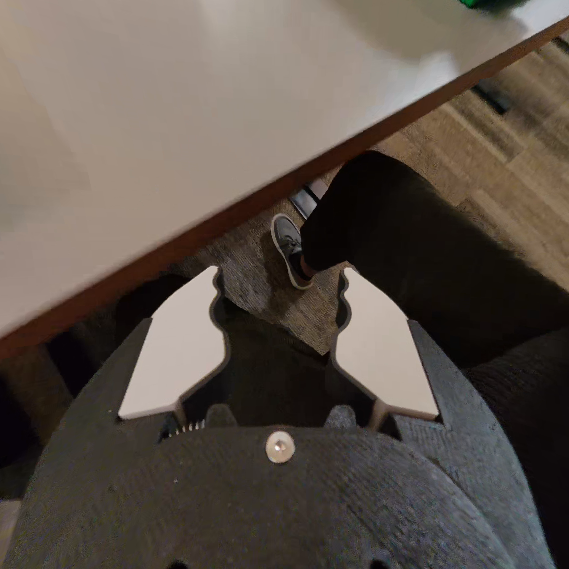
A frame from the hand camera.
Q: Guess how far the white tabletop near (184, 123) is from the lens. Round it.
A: The camera is 16 cm from the white tabletop near (184, 123).
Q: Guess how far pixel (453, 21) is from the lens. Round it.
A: The camera is 25 cm from pixel (453, 21).
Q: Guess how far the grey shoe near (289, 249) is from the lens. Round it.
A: The camera is 88 cm from the grey shoe near (289, 249).
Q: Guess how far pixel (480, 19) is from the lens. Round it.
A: The camera is 26 cm from pixel (480, 19).
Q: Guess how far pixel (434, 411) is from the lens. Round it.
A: The camera is 6 cm from pixel (434, 411).
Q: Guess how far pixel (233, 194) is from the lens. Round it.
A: The camera is 15 cm from pixel (233, 194).
